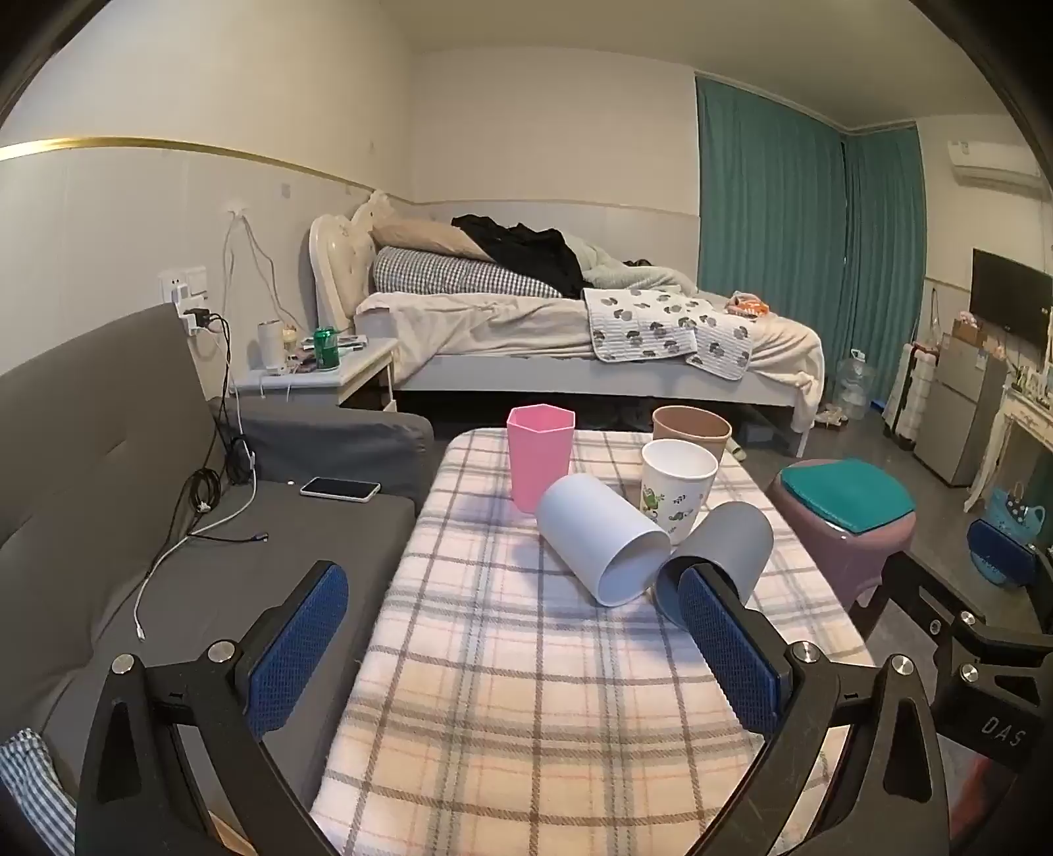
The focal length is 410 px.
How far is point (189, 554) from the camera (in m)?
0.56
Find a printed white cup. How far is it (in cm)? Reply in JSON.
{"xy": [676, 483], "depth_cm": 31.8}
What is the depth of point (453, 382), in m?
1.50
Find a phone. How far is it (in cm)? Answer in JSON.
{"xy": [341, 488], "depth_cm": 78.4}
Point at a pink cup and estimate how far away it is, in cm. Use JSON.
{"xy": [538, 454], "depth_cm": 36.8}
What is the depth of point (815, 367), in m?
1.35
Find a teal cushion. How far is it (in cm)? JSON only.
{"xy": [846, 504], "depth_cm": 46.5}
